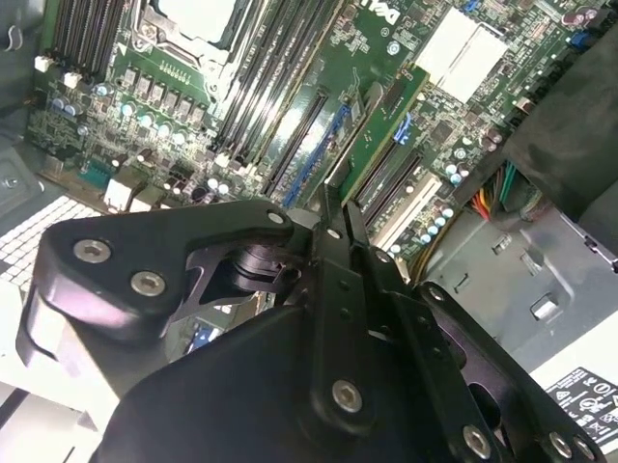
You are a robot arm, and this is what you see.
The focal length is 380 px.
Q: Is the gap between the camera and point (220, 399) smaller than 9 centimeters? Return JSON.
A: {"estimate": true}
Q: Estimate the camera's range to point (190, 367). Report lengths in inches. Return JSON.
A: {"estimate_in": 2.6}
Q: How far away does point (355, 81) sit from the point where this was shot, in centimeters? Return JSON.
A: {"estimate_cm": 25.9}
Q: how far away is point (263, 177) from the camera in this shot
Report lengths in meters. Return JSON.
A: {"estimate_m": 0.300}
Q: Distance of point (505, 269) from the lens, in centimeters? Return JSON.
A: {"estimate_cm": 23.2}
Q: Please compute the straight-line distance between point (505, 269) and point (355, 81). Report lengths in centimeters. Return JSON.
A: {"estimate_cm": 15.5}
